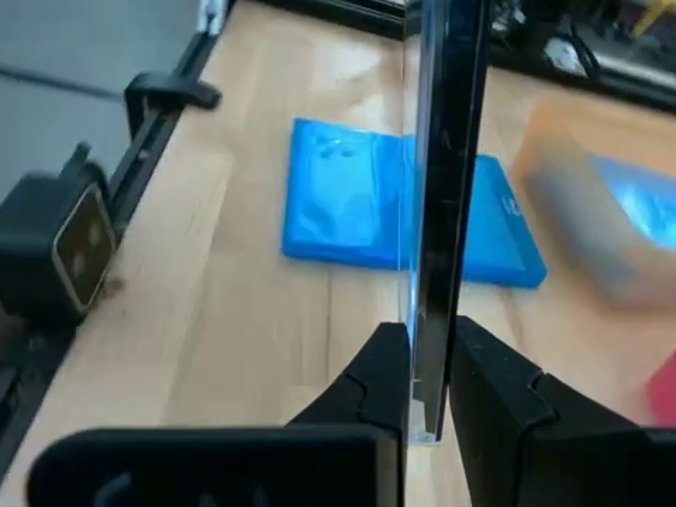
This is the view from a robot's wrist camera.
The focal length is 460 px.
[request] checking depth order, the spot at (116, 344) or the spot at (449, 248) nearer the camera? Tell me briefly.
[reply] I'd say the spot at (449, 248).
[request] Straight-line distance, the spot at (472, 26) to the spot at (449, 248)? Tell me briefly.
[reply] Best guess: 3.4 centimetres.
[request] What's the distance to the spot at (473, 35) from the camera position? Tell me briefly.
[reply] Roughly 6.2 centimetres.
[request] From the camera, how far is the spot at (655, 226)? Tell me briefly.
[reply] I'd estimate 34.9 centimetres.
